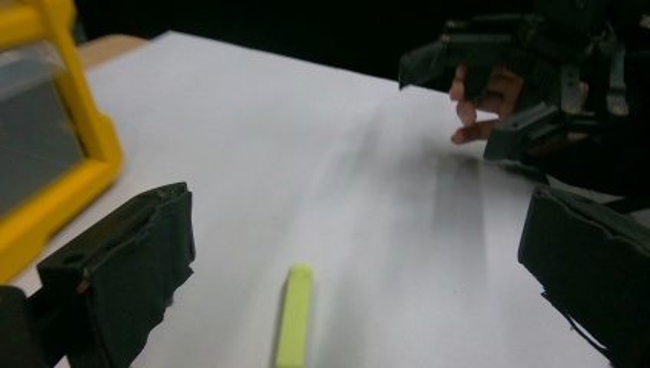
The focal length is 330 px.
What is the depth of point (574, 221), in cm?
7.4
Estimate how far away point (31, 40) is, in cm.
16.7
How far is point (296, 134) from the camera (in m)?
0.328
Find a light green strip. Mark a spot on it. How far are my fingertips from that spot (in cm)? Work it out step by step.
Where the fingertips would meet: pixel (353, 206), depth ≈ 11.4 cm
Light green strip: pixel (287, 348), depth ≈ 16.6 cm
Forward = object depth - fingertip depth = 16.6 - 11.4 = 5.2 cm
Right of the fingertips ≈ -2.8 cm
Down from the fingertips ≈ 7.5 cm
Distance = √(forward² + right² + down²) = √(5.2² + (-2.8)² + 7.5²) = 9.5 cm
